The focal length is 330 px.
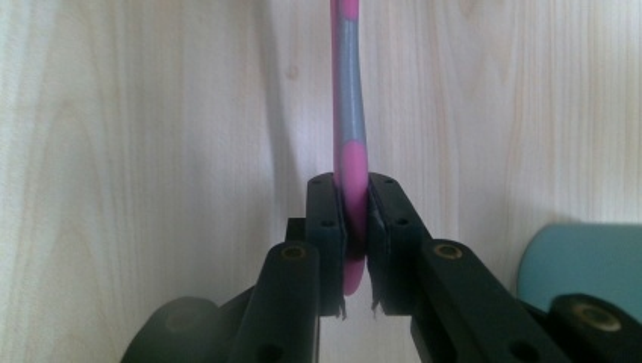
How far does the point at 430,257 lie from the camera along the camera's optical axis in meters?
0.068

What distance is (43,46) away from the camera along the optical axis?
113mm

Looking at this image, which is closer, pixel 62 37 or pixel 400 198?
pixel 400 198

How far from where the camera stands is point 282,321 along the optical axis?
0.053 metres

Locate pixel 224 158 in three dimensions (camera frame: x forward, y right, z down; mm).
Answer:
(129, -37, -10)

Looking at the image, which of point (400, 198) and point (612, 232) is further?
point (612, 232)

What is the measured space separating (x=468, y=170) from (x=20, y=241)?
0.182m

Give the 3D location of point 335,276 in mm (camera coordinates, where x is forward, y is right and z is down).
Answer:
(73, 4, 21)

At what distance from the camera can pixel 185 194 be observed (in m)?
0.125

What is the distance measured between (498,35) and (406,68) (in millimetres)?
57

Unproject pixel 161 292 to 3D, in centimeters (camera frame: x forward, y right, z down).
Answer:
(12.2, -5.9, 4.1)

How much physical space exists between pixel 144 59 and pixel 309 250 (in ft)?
0.333

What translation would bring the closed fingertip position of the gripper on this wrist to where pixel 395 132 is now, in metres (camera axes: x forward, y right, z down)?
(0.037, 0.026, -0.031)

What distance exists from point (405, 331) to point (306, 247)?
0.338ft

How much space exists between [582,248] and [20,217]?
8.64 inches

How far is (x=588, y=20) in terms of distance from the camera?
0.183 m

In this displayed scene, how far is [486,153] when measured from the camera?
0.162 meters

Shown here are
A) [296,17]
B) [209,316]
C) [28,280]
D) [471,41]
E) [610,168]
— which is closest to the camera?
[209,316]

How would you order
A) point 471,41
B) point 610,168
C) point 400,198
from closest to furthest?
point 400,198
point 471,41
point 610,168

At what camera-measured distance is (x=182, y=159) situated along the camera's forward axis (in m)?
0.125

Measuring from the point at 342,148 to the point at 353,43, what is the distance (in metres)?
0.025

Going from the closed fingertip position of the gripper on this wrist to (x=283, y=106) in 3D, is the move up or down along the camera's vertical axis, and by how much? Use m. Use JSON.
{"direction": "up", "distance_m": 0.039}

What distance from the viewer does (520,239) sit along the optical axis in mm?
166

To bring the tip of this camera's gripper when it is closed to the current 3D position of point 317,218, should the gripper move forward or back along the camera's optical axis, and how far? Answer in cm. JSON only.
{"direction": "back", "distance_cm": 3.7}

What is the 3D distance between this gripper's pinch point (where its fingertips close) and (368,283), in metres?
0.049

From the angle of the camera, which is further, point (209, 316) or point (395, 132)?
point (395, 132)

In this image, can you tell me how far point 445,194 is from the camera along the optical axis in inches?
6.10
